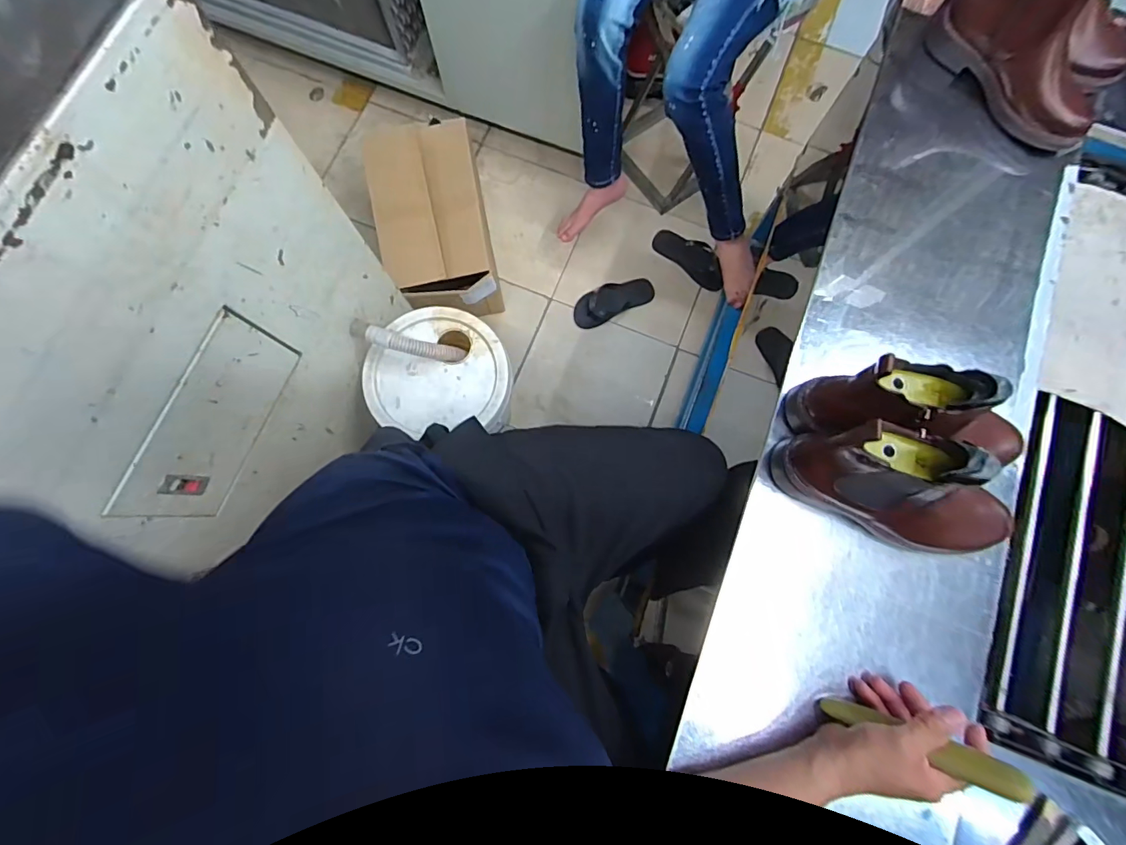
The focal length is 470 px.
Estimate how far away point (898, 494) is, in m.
0.432
